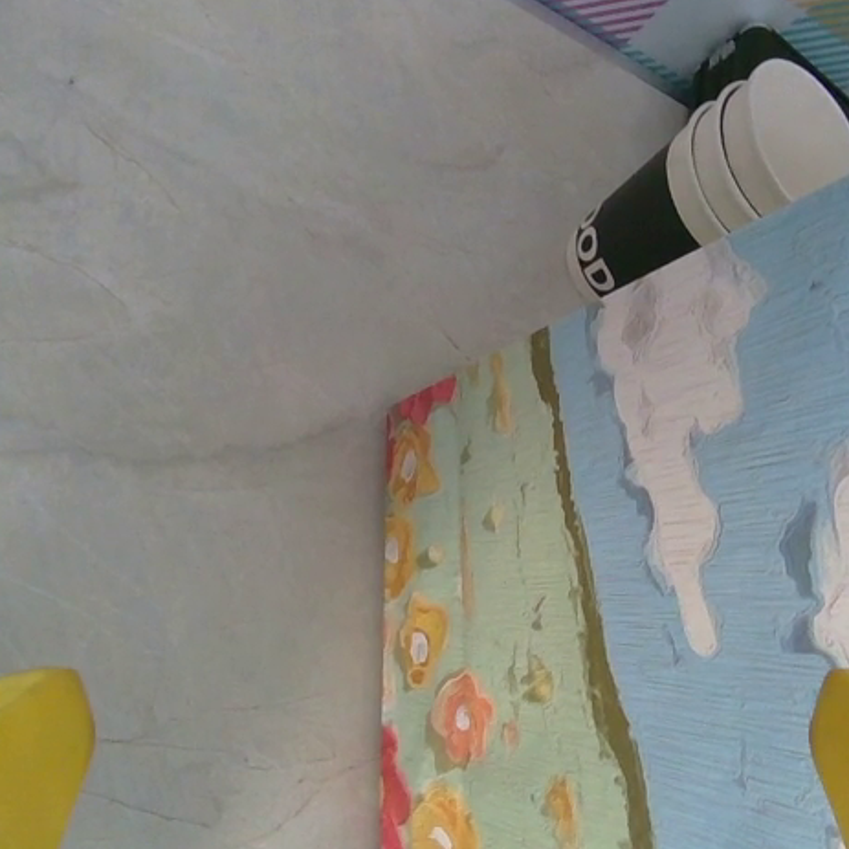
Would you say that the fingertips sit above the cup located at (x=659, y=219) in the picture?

No.

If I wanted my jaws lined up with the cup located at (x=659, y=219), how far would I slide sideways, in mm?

I'd say 109 mm to the right.

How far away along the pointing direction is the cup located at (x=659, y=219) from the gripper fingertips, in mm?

Something like 312 mm.

